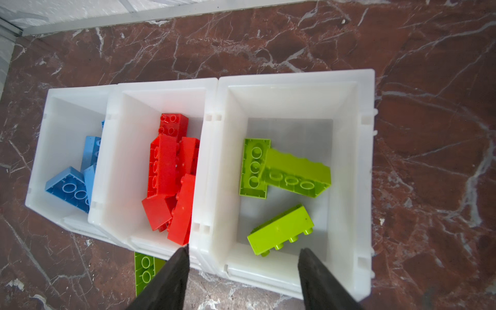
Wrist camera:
Input: If the items were listed from top to bottom as they appear in the image, would the red lego at (179, 227) come before the green brick at (300, 176)?
[A] no
[B] yes
Output: A
Input: Would 'it's to the right of the green brick at (300, 176)' be a correct hint for locating the red lego at (179, 227) in this photo?
[A] yes
[B] no
Output: B
Input: If the photo is cropped starting at the lower edge, would the green brick at (300, 176) be removed before the red lego at (179, 227)?
[A] yes
[B] no
Output: B
Input: To stop the red lego at (179, 227) from being pushed sideways into the green lego at (281, 229), which side of the red lego at (179, 227) should a stopper go on, right or left, as the camera sees it?
[A] right
[B] left
Output: A
